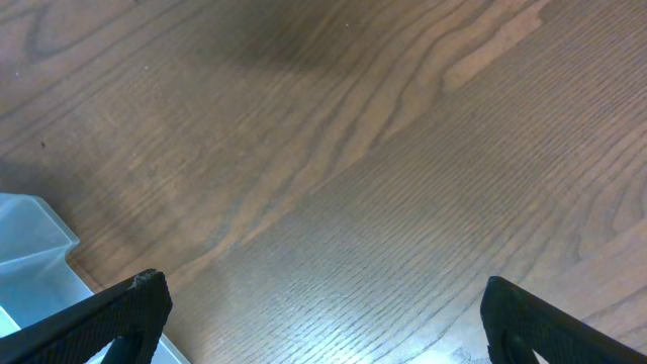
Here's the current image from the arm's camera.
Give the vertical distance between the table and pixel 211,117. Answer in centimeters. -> 0.0
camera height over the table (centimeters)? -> 28.7
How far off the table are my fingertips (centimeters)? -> 19.2
